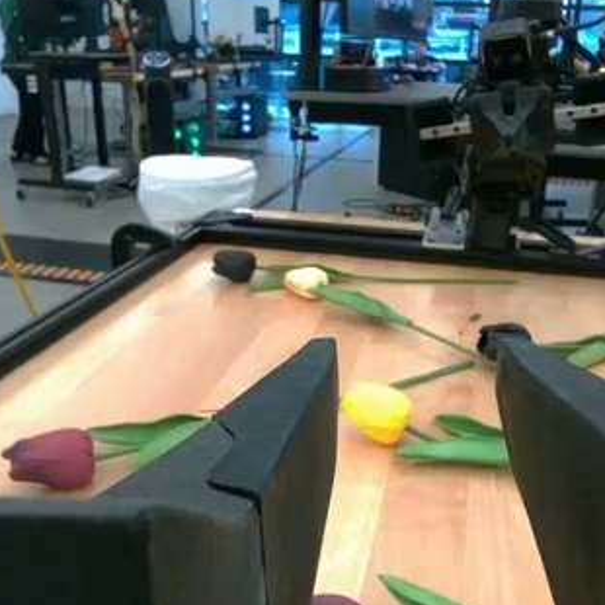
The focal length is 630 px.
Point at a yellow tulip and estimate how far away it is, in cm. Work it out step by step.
Location: (377, 406)
Edges: (365, 431), (387, 387)
Apparent size = √((387 - 365)² + (431 - 387)²) = 49 px
Physical size ≈ 3.1 cm
Depth = focal length · physical size / apparent size = 630 · 3.1 / 49 = 39.9 cm
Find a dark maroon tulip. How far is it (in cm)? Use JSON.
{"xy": [51, 457], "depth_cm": 34.9}
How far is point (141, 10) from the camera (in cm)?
502.3
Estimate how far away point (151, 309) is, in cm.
60.8
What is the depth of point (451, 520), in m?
0.350
